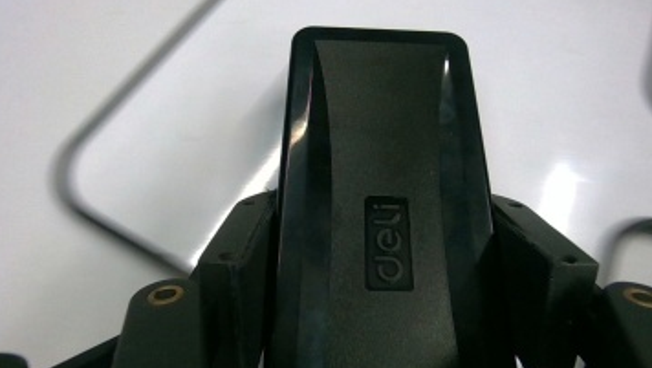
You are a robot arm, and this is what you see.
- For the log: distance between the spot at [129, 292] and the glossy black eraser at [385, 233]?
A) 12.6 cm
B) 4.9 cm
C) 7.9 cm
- C
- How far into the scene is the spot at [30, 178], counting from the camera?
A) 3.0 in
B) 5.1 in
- B
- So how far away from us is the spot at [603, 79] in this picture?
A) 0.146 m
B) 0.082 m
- A
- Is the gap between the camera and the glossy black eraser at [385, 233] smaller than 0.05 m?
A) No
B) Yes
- A
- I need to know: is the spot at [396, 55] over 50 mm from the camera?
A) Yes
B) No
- A
